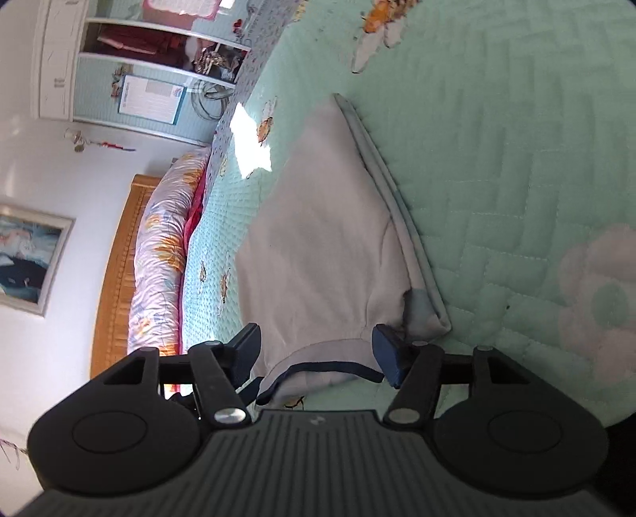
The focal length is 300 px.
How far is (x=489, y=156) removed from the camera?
0.116 meters

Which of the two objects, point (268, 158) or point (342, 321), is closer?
point (342, 321)

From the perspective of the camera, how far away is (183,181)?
1477 mm

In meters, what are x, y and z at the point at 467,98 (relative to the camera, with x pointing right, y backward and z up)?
(0.080, -0.129, 0.088)

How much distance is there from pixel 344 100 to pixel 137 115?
2.782m

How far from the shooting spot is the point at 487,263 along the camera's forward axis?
11.3cm

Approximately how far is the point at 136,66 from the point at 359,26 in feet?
8.216

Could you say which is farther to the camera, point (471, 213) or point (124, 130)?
point (124, 130)

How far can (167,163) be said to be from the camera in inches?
87.48

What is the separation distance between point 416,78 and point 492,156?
93 millimetres

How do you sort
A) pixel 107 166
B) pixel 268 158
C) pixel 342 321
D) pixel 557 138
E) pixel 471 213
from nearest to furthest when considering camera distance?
1. pixel 557 138
2. pixel 471 213
3. pixel 342 321
4. pixel 268 158
5. pixel 107 166

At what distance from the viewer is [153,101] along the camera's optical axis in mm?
2014

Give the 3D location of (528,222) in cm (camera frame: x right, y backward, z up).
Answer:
(8.3, -9.7, 1.5)

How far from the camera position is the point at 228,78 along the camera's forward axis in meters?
2.041

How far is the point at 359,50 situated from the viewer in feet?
0.792

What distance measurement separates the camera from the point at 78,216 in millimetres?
1571

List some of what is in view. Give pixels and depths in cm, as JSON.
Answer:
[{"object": "wooden headboard", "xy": [119, 278], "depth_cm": 144.0}, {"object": "bedspread", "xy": [497, 159], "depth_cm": 11.2}, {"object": "flowered rolled duvet", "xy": [162, 254], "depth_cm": 122.3}]

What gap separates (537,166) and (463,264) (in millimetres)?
56
